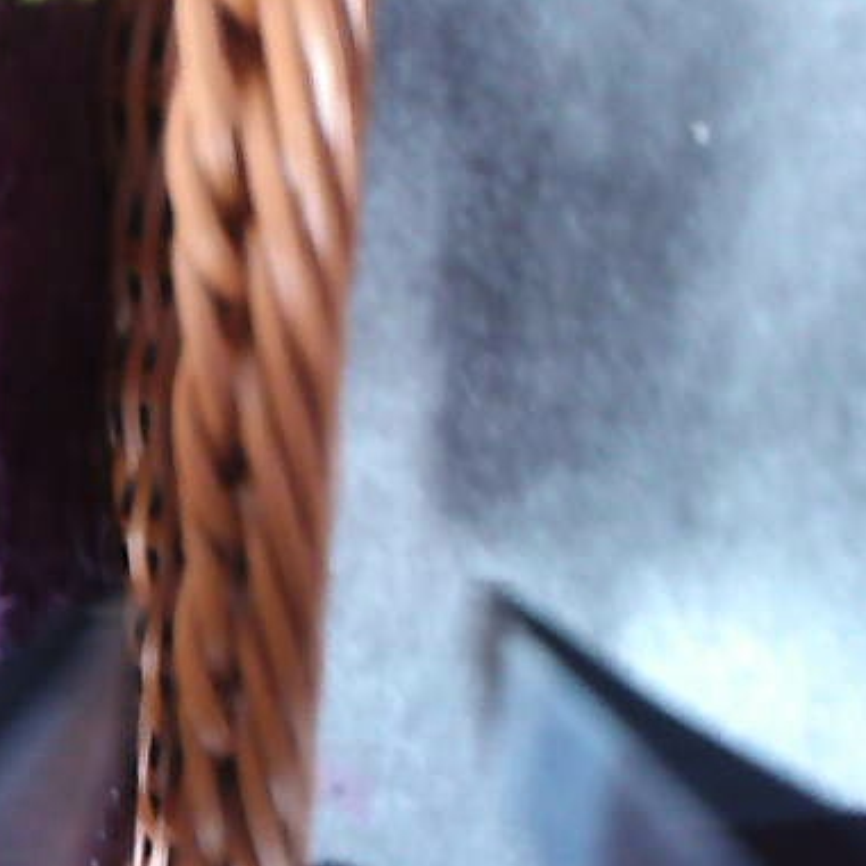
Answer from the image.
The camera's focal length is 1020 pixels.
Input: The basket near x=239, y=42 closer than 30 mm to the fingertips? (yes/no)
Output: No
